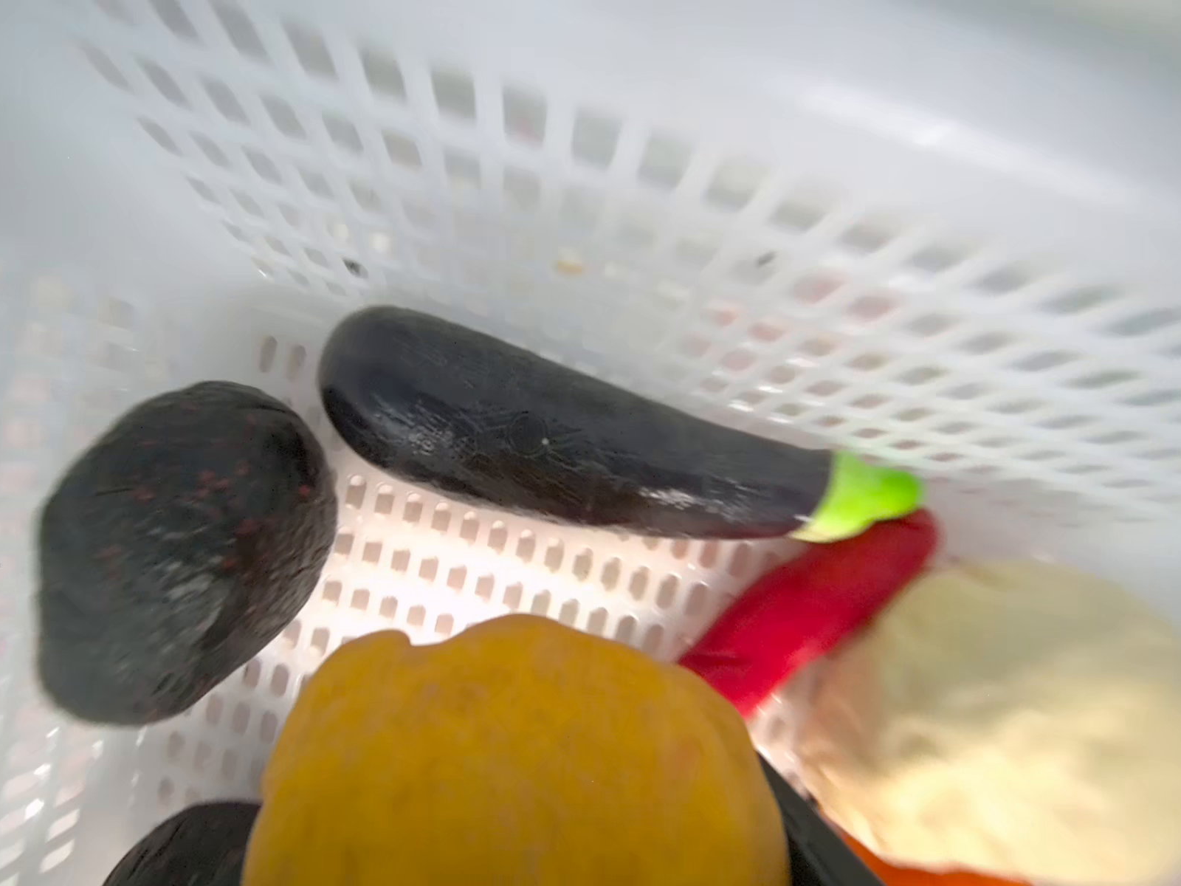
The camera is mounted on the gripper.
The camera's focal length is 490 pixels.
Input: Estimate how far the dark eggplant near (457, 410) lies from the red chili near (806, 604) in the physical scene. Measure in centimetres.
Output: 11.0
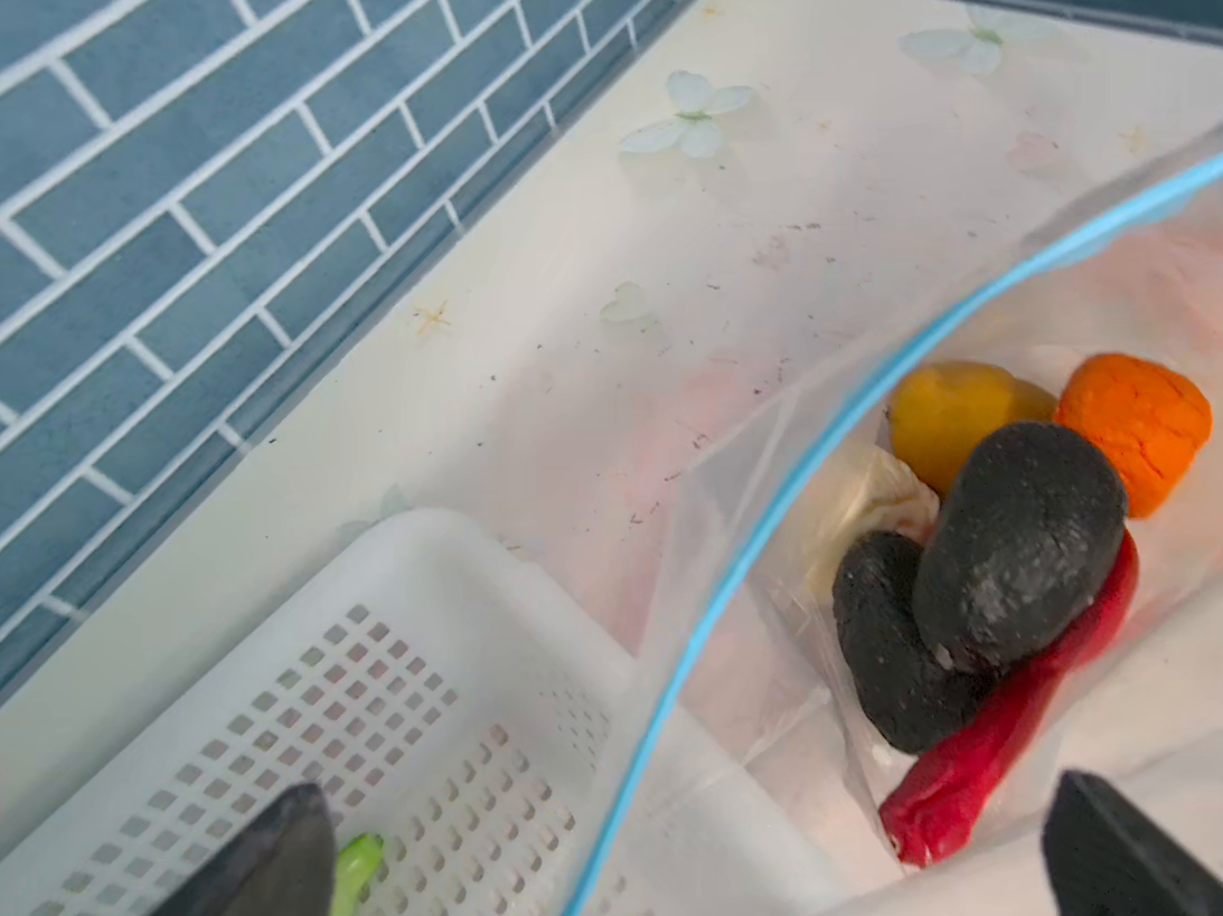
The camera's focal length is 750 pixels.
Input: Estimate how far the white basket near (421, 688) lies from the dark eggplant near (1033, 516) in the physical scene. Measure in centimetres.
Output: 26.1
